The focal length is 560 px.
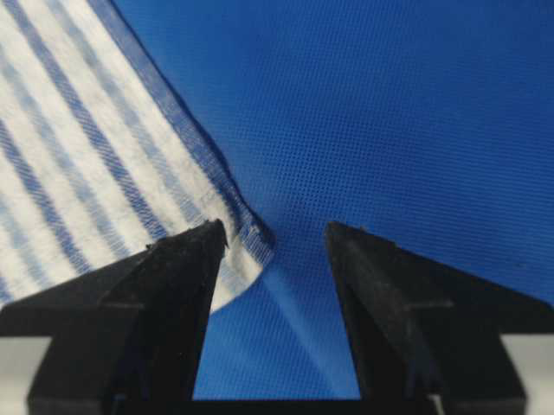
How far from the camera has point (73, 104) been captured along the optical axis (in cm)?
20.3

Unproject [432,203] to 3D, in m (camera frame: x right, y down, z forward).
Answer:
(0.055, -0.004, 0.195)

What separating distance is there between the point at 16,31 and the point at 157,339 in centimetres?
16.6

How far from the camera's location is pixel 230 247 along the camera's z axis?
19.2 cm

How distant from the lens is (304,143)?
7.82 inches

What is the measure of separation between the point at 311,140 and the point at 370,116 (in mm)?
23

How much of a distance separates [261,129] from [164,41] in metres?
0.05

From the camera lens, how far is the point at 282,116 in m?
0.20

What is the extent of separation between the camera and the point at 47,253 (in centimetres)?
19.5

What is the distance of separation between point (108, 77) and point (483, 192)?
13.9 centimetres

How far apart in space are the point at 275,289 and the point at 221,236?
0.05 metres

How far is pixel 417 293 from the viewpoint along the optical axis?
3.74 inches

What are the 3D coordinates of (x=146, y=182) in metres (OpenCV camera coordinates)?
(-0.044, -0.011, 0.196)

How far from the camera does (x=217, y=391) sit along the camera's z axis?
0.19 meters

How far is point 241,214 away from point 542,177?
10.4 centimetres

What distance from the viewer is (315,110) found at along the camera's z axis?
20.0cm

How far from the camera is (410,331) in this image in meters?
0.09

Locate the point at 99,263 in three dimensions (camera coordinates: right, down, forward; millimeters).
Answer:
(-60, 17, 194)
